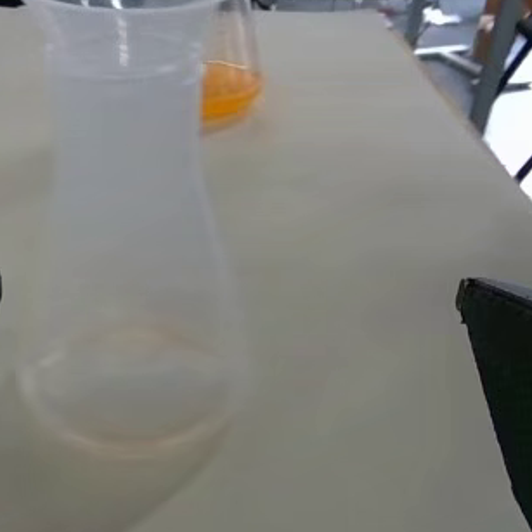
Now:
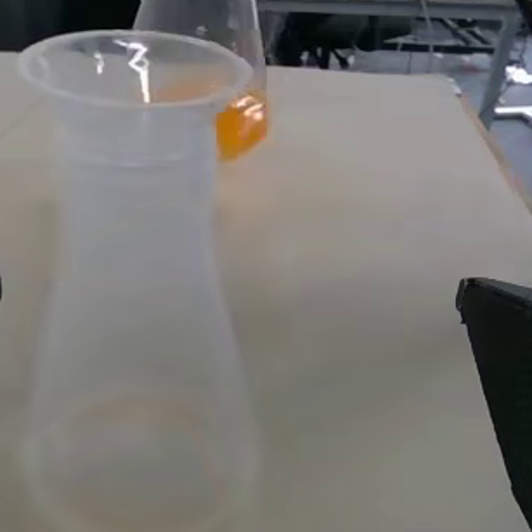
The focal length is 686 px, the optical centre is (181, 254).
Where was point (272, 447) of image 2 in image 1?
[263, 351]
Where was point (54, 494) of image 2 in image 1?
[62, 411]
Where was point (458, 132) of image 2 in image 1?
[392, 63]
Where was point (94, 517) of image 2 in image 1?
[105, 427]
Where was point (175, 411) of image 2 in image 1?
[167, 327]
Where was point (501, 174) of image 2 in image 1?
[437, 98]
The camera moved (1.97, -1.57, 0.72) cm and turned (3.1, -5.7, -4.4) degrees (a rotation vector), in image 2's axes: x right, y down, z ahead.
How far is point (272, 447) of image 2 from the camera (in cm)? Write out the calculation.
Same point in image 1: (263, 351)
Lens distortion: small
With the camera's turn undone = (263, 351) rotated by (-3.1, 5.7, 4.4) degrees = (325, 400)
Shift in x = 325 - 272 = 53 px
Pixels from centre = 325 - 181 = 144 px
Depth = (focal length · move right - pixels from centre · move ahead) / shift = (686 · 1.97 - 144 · 0.72) / 53 = (1351.42 - 103.68) / 53 = 1247.74 / 53 = 23.5 cm
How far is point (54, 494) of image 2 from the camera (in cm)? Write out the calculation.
Same point in image 1: (62, 411)
Lens distortion: small
With the camera's turn undone = (62, 411) rotated by (-3.1, 5.7, 4.4) degrees = (117, 441)
Shift in x = 117 - 54 = 63 px
Pixels from centre = 117 - 181 = -64 px
Depth = (focal length · move right - pixels from centre · move ahead) / shift = (686 · 1.97 - (-64) · 0.72) / 63 = (1351.42 - (-46.08)) / 63 = 1397.5 / 63 = 22.2 cm
